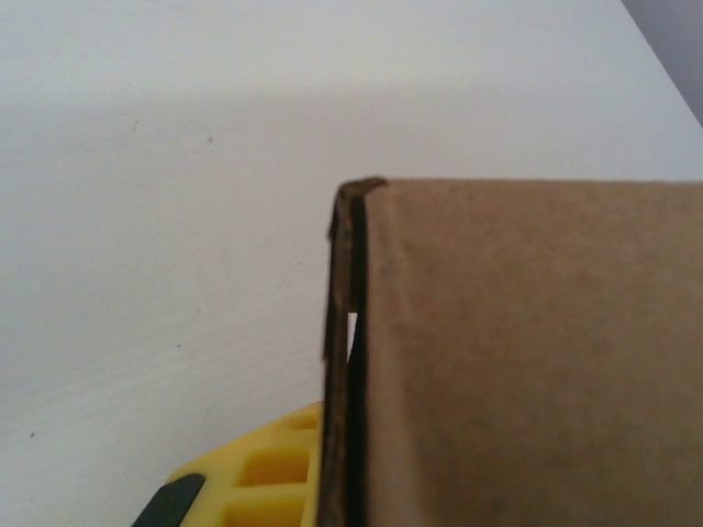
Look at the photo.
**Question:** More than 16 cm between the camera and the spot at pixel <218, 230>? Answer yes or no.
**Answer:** Yes

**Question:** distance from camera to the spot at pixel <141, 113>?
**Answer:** 23.1 cm

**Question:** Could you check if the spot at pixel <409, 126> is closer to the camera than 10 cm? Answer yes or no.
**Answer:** No

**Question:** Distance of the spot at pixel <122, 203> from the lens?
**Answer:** 21.2 cm

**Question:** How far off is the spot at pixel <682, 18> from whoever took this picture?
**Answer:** 49.3 cm

